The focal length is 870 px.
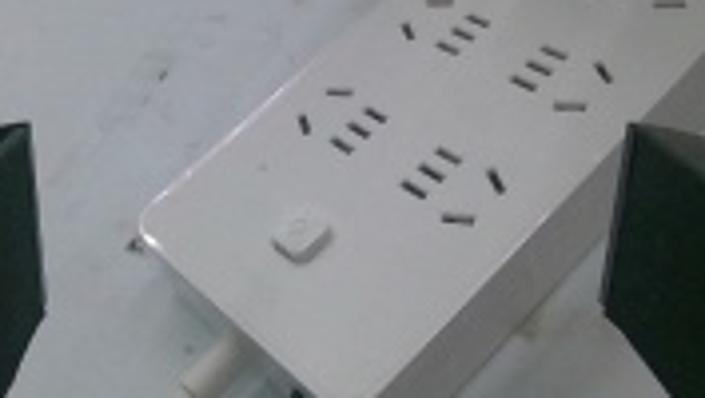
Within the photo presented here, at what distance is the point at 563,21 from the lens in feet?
0.782

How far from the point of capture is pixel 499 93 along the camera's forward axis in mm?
228

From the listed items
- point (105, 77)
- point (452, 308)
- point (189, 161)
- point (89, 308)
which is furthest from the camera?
point (105, 77)

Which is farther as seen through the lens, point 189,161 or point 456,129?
point 189,161

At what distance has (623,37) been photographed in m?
0.230

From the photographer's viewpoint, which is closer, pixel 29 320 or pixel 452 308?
pixel 29 320

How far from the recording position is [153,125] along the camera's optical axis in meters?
0.293

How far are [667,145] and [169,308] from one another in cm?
17.1

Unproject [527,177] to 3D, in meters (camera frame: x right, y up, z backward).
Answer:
(0.040, 0.005, -0.210)

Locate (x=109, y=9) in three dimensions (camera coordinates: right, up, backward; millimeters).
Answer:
(-99, 77, -341)

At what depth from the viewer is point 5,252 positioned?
93 millimetres

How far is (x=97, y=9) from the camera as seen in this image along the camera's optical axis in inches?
13.51

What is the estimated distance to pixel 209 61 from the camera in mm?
307

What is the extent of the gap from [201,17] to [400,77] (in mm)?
115

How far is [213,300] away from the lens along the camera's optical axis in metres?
0.206

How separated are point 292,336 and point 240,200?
44 millimetres

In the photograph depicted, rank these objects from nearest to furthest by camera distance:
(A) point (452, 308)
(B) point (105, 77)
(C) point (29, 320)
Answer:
(C) point (29, 320) → (A) point (452, 308) → (B) point (105, 77)

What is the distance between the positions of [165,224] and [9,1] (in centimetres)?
19.6

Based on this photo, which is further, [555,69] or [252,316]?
[555,69]

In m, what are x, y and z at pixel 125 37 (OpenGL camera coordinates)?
(-0.089, 0.063, -0.327)

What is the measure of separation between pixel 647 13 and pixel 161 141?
0.504 ft

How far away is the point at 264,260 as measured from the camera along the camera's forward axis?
0.210m

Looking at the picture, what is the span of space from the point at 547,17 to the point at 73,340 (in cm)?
16.1
